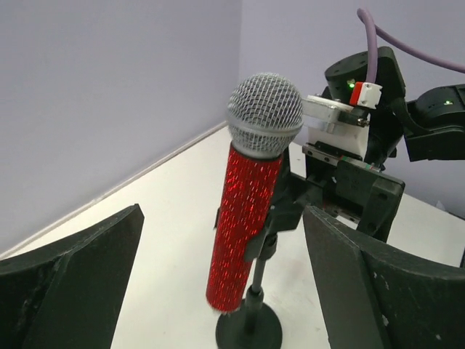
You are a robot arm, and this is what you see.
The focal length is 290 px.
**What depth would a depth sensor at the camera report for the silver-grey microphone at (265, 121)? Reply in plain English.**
0.172 meters.

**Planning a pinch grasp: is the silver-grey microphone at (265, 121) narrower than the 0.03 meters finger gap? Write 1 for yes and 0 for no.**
0

